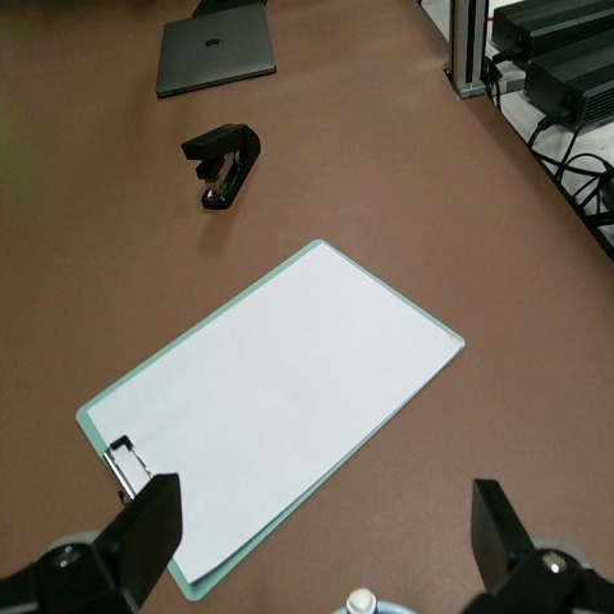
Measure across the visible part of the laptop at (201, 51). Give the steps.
Physical size ≈ 21.2 cm
Opposite edges: (158, 61), (269, 36)
Apparent size = √((269 − 158)² + (61 − 36)²) = 114 px
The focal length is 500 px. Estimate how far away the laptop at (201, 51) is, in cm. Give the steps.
Distance from the camera = focal length × physical size / apparent size = 500 × 21.2 / 114 = 93.0 cm
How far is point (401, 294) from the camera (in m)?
0.511
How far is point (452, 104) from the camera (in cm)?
73.0
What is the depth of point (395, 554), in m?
0.359
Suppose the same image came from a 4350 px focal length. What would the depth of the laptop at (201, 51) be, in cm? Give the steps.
Distance from the camera = focal length × physical size / apparent size = 4350 × 21.2 / 114 = 808.9 cm
